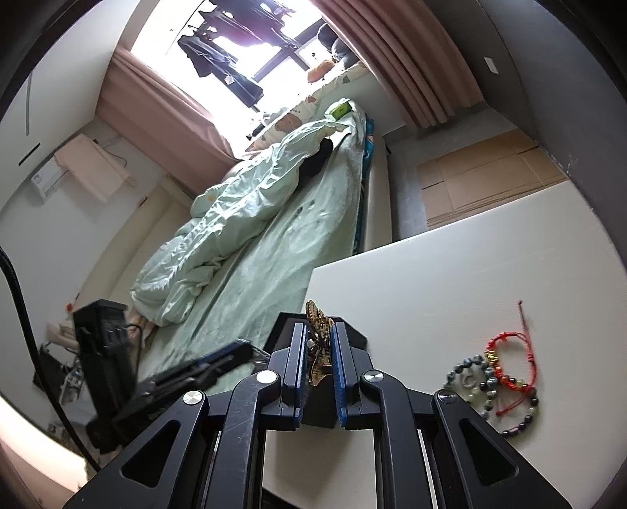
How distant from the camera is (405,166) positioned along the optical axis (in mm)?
1267

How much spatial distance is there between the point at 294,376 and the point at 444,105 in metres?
1.652

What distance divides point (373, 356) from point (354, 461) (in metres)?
0.118

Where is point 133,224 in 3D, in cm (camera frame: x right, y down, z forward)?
(-178.0, -43.9, 183.1)

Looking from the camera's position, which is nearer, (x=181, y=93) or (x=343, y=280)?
(x=343, y=280)

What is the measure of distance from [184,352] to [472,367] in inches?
28.40

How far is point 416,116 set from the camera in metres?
1.204

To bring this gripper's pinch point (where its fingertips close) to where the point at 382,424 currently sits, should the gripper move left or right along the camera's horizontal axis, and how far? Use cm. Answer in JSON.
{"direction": "right", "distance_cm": 1.8}

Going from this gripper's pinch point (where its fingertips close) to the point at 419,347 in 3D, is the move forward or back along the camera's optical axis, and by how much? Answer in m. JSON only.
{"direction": "forward", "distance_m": 0.089}

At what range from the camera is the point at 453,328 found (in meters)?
0.204

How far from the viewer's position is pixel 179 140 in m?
1.671

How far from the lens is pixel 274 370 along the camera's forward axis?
0.088 m

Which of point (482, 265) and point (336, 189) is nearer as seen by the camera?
point (482, 265)

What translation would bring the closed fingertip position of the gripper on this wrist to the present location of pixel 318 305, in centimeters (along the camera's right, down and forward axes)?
(0.1, 1.8, 23.3)

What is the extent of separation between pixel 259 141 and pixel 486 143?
1.637 metres

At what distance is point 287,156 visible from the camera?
773 millimetres

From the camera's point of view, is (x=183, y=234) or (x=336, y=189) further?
(x=183, y=234)

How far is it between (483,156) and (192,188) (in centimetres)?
244.2

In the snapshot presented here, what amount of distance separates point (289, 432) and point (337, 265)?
260 mm

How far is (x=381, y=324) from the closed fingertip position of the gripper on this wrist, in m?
0.160

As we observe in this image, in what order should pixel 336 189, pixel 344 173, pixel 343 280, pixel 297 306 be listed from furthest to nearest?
pixel 344 173 → pixel 336 189 → pixel 297 306 → pixel 343 280

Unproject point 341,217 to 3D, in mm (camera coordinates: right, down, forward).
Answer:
(59, -124, 571)

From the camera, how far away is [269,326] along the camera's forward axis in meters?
0.418

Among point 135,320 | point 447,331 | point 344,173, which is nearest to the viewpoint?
point 447,331

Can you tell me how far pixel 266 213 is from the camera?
2.431ft

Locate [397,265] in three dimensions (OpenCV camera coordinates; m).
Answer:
(0.105, -0.006, 0.304)

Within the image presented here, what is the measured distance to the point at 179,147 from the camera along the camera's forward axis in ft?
5.700
